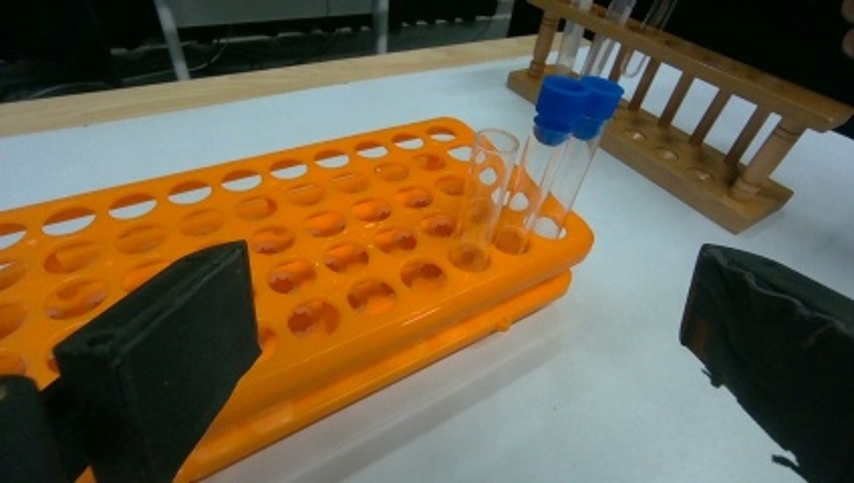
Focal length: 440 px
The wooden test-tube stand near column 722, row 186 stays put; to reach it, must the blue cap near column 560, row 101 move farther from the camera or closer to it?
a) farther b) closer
a)
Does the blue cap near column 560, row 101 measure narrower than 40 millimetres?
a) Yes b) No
a)
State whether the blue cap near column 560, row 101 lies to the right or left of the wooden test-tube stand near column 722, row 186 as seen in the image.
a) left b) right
a)
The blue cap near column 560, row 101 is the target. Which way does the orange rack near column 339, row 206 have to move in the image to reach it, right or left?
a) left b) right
b)
